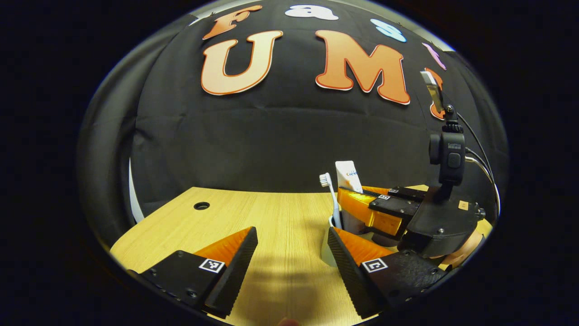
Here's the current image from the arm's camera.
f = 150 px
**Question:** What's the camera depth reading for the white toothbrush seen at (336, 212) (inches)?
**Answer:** 8.6 inches

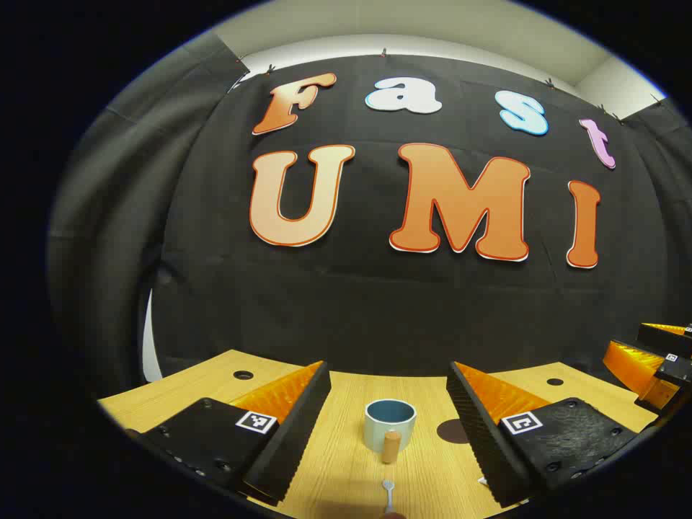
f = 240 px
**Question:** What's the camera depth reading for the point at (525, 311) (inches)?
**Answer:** 18.5 inches

